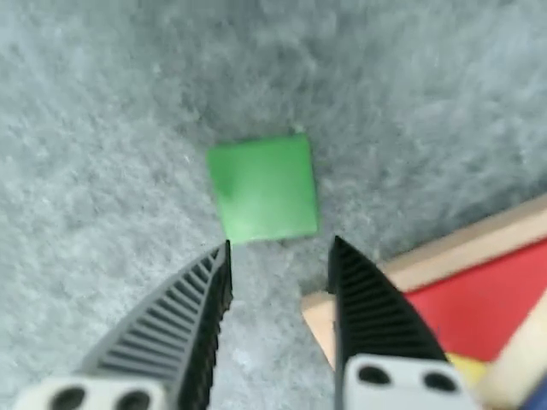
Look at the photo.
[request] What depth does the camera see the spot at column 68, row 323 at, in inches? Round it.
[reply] 7 inches
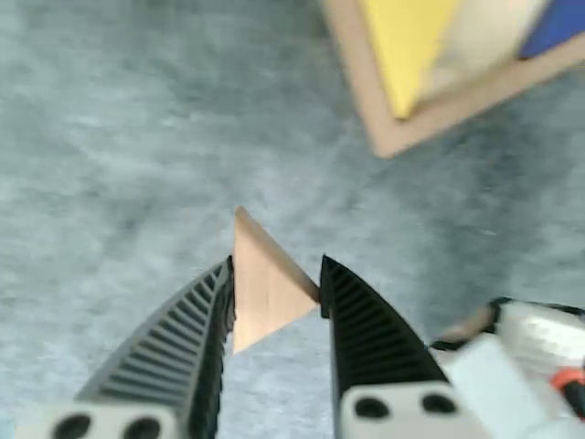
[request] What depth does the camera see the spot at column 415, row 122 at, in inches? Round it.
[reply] 6 inches
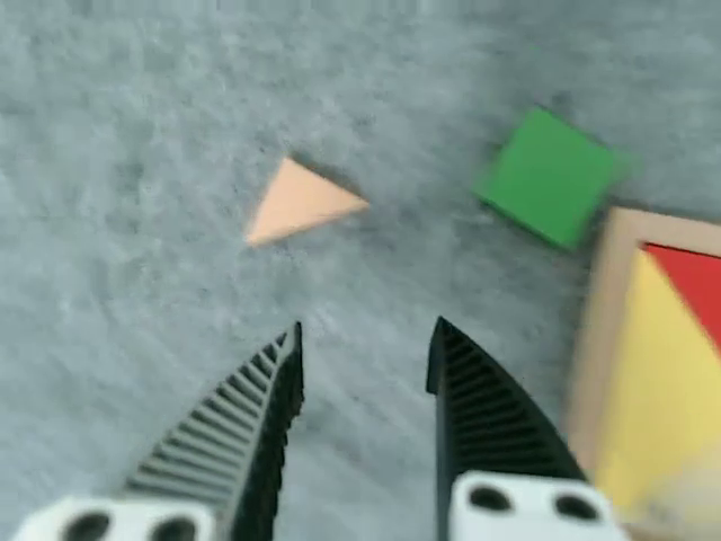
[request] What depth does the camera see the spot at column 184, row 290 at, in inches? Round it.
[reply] 7 inches
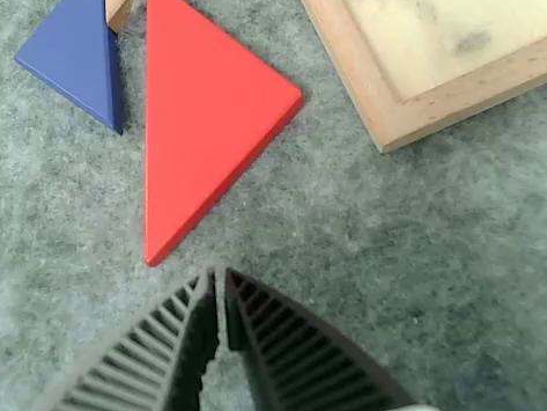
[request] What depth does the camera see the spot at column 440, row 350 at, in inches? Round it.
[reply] 6 inches
